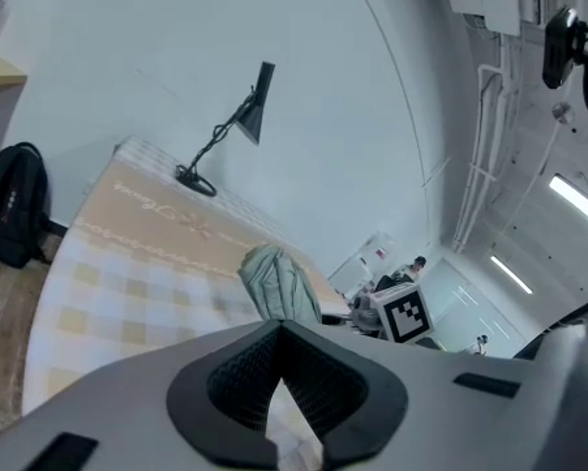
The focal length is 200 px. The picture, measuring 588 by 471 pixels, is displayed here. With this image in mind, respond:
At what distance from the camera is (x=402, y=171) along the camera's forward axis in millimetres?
1793

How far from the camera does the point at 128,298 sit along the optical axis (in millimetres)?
212

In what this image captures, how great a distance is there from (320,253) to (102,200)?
1.798m

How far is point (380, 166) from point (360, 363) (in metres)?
1.805

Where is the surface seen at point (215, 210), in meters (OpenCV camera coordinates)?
(-0.278, -0.087, 0.664)

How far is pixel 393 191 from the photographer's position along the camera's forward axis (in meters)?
1.917

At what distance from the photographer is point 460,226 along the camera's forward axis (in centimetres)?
317.3

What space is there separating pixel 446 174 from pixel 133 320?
331.7 centimetres

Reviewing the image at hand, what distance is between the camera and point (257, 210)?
108.5 cm

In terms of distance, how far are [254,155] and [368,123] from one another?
0.864m

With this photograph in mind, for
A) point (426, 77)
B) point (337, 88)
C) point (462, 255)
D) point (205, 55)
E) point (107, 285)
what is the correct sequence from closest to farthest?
point (107, 285)
point (205, 55)
point (337, 88)
point (426, 77)
point (462, 255)

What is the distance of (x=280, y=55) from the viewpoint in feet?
2.442

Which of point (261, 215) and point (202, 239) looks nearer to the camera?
point (202, 239)

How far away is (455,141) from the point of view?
1995 millimetres

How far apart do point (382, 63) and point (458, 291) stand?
5.020 meters

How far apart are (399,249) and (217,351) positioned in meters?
3.444

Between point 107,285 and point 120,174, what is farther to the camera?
point 120,174

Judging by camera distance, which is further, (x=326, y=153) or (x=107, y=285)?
(x=326, y=153)

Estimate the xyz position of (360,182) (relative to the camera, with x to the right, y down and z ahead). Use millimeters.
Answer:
(564, -445, 1590)

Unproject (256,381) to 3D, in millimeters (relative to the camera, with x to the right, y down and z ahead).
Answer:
(-17, 70, 82)

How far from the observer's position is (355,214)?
6.026 ft

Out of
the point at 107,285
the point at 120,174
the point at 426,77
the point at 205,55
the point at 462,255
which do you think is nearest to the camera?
the point at 107,285

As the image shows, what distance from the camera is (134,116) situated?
60.8cm
